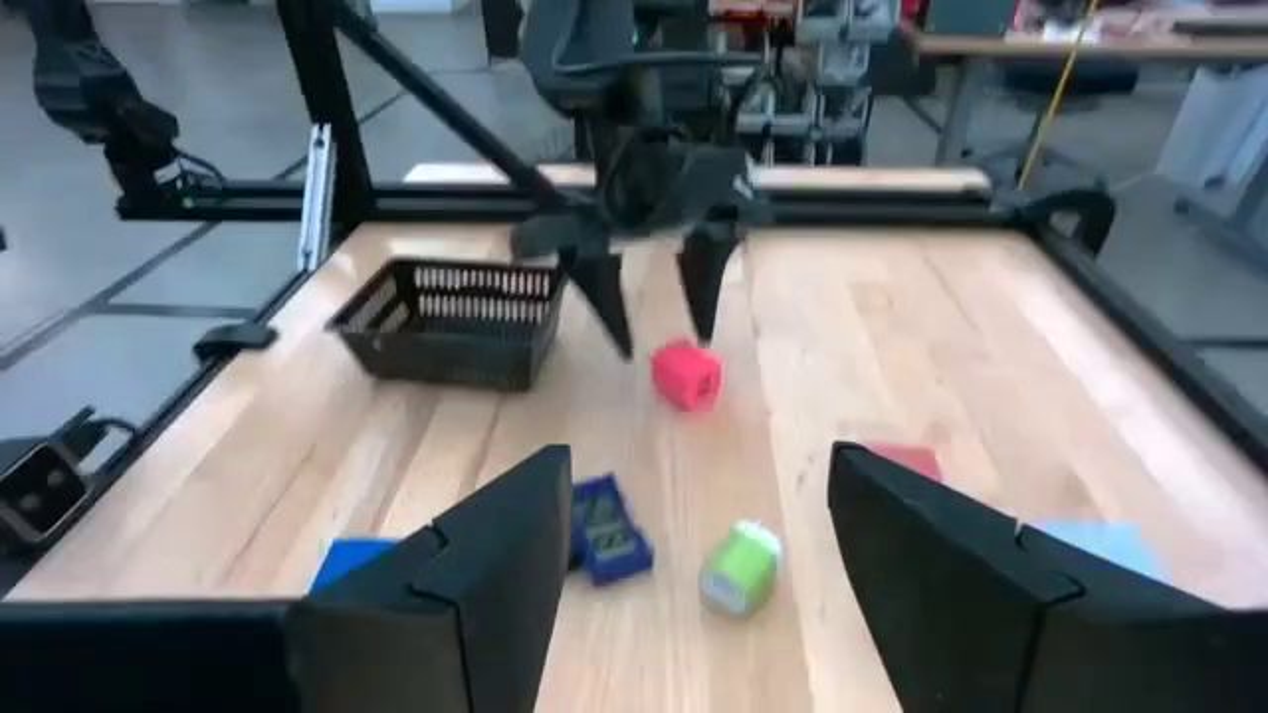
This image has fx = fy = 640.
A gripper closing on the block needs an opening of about 5.0 cm.
